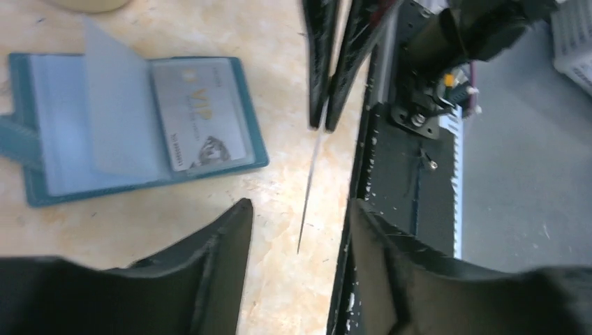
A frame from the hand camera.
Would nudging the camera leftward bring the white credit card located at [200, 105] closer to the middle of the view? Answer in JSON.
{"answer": "yes"}
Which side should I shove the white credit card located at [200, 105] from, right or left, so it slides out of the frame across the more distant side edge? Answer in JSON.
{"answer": "left"}
